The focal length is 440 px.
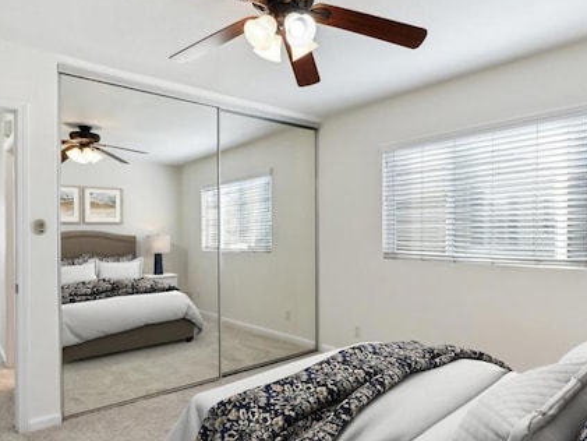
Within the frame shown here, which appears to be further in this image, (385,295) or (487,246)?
(385,295)

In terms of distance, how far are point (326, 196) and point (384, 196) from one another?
717mm

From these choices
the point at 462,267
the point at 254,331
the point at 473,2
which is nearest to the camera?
the point at 473,2

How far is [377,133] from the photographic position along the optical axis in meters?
4.04

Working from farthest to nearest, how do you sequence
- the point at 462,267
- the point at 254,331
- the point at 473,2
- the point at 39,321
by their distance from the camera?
the point at 254,331, the point at 462,267, the point at 39,321, the point at 473,2

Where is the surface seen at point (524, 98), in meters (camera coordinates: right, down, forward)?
(1.61, -0.84, 3.04)

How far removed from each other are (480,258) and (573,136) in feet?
3.38

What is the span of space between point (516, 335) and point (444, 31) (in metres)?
2.09

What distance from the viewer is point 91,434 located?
8.87ft

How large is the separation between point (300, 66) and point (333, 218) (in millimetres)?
2315

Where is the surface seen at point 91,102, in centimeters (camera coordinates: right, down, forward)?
(-144, -83, 316)

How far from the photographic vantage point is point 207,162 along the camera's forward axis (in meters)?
3.80

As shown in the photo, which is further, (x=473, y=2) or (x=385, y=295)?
(x=385, y=295)

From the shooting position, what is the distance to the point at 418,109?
3.70m

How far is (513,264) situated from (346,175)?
180 centimetres

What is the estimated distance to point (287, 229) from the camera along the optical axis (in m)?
4.32

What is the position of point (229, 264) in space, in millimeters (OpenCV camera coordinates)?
(-571, 396, 3895)

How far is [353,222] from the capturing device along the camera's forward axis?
13.9 feet

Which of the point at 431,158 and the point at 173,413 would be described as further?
the point at 431,158

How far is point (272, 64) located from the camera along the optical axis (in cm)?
314

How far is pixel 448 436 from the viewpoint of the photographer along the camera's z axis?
1.33 m

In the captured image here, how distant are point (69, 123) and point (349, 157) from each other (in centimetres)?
244

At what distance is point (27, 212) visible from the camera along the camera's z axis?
2.81 meters
